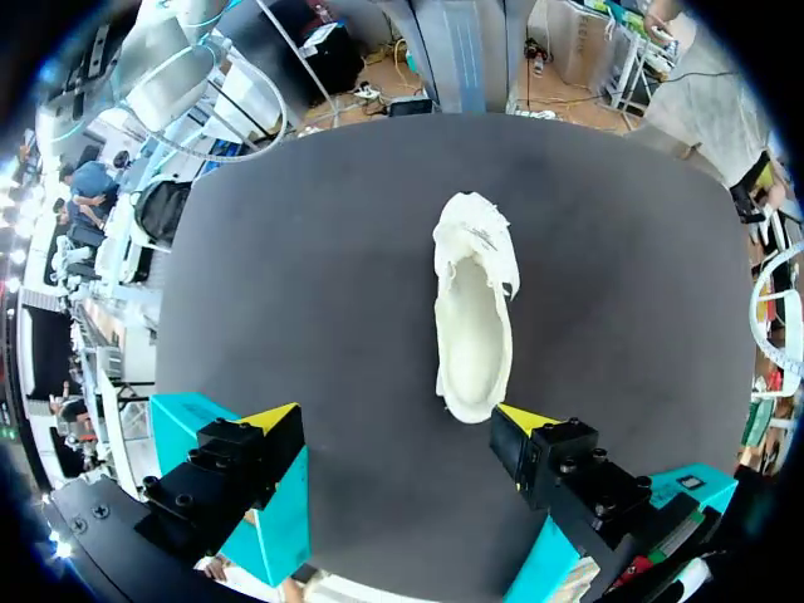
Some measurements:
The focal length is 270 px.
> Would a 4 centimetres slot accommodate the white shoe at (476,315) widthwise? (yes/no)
No
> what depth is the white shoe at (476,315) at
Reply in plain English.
From the lens, the white shoe at (476,315) is about 27.0 centimetres away.
